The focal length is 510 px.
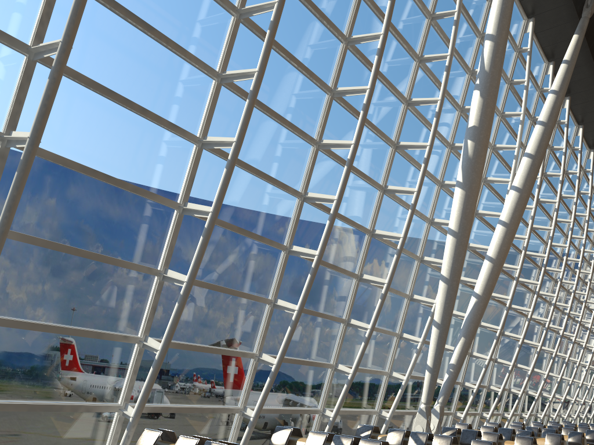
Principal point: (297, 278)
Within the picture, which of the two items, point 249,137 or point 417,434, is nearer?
point 249,137

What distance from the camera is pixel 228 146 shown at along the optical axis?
25.8 feet

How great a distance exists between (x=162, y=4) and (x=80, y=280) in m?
4.19

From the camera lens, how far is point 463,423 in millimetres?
16515

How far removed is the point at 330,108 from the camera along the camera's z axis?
34.3 feet

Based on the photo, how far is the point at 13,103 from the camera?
6.25 meters

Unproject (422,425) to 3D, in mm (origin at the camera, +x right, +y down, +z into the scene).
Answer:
(3172, 3719, 12918)

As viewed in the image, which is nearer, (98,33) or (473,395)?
(98,33)

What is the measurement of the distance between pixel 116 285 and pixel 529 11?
16095 millimetres

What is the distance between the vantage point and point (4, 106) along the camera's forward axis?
6.21 meters

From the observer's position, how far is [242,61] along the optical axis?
343 inches

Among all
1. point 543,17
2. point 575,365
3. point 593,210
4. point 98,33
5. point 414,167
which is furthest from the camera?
point 575,365

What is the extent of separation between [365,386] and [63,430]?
8.06 m

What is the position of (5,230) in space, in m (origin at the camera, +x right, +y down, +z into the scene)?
(-3.24, -0.53, 5.69)

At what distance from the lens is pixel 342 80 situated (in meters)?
10.7

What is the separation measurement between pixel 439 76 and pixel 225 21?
286 inches

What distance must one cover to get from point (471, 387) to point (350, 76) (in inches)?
476

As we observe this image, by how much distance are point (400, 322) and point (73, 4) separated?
11090mm

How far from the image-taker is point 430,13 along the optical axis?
1252cm

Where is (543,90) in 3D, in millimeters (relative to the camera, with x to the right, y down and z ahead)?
(9039, -6887, 18728)

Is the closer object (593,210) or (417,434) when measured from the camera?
(417,434)

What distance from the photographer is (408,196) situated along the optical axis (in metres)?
13.5

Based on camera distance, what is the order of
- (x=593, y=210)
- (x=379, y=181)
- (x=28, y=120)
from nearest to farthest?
1. (x=28, y=120)
2. (x=379, y=181)
3. (x=593, y=210)
